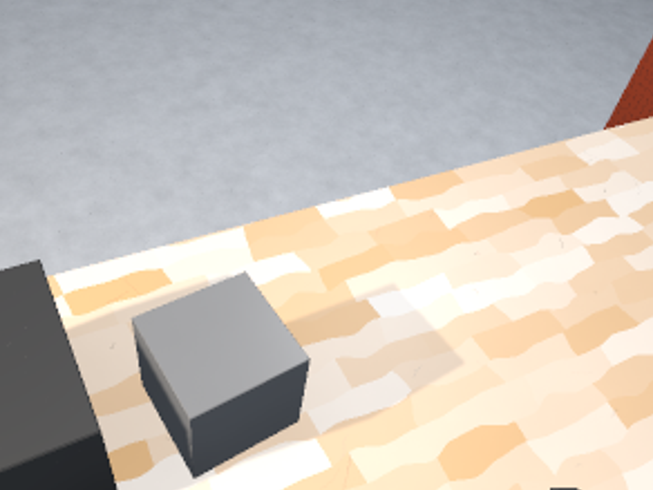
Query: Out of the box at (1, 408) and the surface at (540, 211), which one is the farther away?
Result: The surface at (540, 211) is further.
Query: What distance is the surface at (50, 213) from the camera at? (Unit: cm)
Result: That's 145.0 cm.
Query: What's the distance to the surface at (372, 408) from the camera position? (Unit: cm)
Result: It's roughly 35.3 cm from the lens.
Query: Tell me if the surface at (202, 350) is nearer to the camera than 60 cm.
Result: yes
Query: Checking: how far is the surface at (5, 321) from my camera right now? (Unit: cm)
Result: Roughly 28.6 cm from the viewpoint.
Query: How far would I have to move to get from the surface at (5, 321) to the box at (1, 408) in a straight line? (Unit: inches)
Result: They're about 1.7 in apart.
